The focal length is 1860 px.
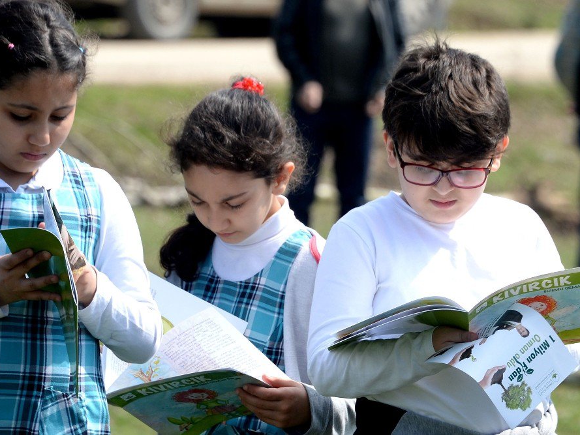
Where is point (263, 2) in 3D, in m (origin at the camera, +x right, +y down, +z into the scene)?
(-0.32, -2.61, 22.65)

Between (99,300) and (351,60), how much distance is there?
19.9 ft

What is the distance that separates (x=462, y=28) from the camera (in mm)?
24696

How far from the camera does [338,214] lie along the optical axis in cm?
1056

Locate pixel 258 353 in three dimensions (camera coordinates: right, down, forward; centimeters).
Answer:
(-7, 30, 413)

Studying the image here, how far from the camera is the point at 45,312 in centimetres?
404

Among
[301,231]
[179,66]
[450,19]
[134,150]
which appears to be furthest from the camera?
[450,19]

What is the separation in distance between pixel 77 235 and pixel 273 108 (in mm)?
979

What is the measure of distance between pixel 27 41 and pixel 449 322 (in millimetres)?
1125

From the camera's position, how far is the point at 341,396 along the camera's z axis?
3.86 m

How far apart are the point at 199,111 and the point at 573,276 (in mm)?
1508

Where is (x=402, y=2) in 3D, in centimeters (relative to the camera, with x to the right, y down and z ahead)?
(61, -116, 1010)

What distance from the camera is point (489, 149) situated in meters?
3.90

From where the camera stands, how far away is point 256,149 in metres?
4.60

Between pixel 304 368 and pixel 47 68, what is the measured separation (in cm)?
99

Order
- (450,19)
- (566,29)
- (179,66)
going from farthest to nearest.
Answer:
(450,19) → (179,66) → (566,29)

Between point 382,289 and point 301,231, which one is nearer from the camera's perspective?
point 382,289

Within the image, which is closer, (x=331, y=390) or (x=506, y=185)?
(x=331, y=390)

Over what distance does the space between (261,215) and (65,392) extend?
85cm

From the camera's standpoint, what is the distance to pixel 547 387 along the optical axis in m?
3.59

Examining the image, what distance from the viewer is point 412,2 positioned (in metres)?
17.9

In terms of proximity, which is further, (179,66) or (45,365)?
(179,66)

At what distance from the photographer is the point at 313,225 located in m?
11.8
